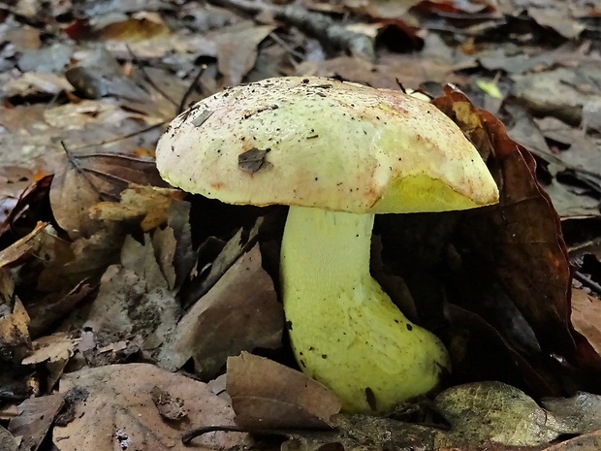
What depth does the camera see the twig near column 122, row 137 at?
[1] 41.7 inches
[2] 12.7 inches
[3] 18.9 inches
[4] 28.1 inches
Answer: 2
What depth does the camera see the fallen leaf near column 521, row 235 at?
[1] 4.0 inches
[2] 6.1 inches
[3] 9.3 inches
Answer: 3
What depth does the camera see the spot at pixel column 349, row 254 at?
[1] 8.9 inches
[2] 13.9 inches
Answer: 1
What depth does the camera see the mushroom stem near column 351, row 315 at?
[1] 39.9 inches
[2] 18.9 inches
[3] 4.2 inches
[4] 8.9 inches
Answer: 4
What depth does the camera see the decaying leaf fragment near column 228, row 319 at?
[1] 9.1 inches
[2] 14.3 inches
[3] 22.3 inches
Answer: 1
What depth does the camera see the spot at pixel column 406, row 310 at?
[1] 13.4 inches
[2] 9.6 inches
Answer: 2
